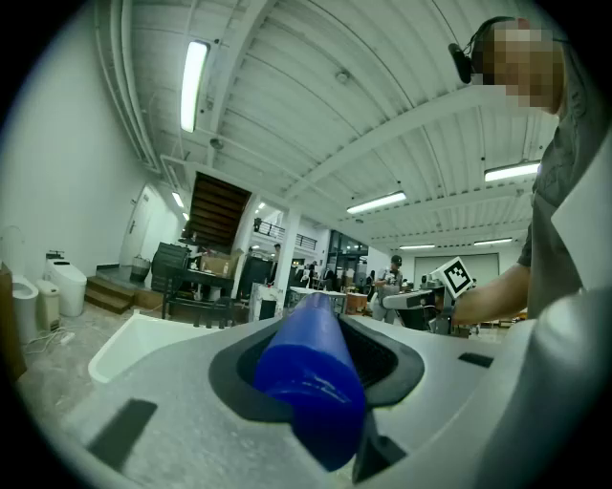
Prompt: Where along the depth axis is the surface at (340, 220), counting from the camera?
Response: Around 4.155 m.

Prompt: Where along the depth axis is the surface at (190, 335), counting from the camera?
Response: Around 0.773 m.

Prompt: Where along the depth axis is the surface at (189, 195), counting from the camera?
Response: Around 3.534 m.

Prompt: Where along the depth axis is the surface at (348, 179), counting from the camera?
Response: Around 2.436 m.

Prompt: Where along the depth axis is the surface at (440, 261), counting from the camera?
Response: Around 4.444 m.

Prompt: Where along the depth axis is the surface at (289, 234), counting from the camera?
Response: Around 3.200 m.

